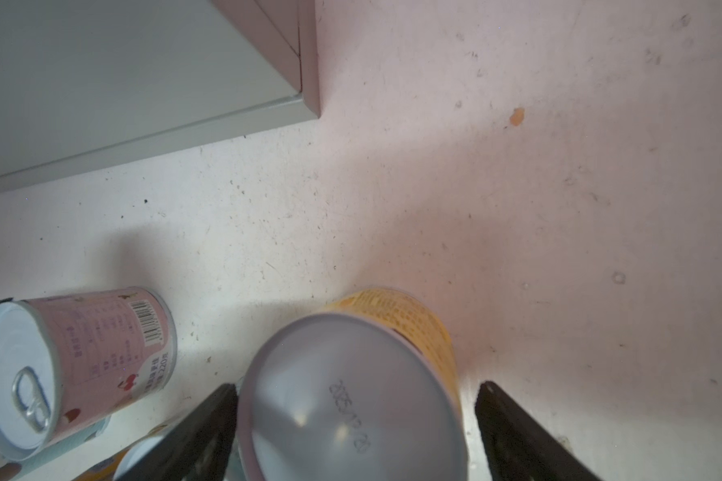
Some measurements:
[request] Does the end effector need a leftward or rightward shift to align with the pink-labelled can at (79, 353)?
[reply] left
[request] Quick one: depth of the pink-labelled can at (79, 353)?
[reply] about 139 mm
